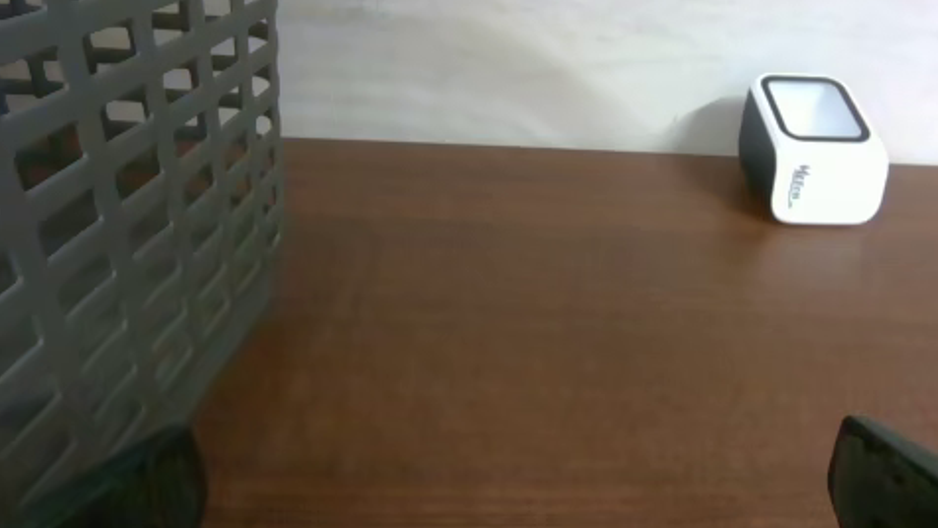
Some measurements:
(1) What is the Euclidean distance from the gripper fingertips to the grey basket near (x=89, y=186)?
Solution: 181 millimeters
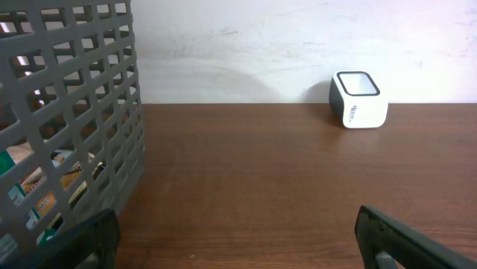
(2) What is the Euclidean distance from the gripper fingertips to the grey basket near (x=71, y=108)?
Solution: 171 millimeters
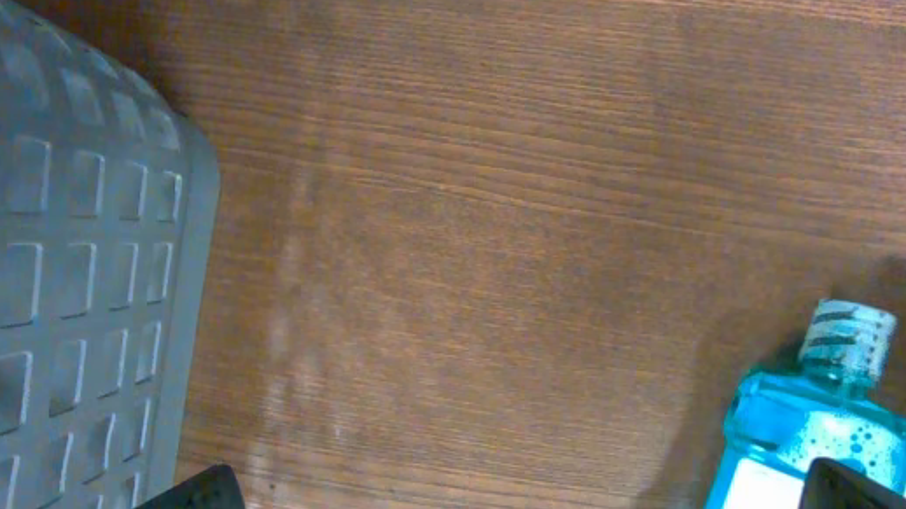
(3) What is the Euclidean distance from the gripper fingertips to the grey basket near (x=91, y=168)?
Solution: 217 millimeters
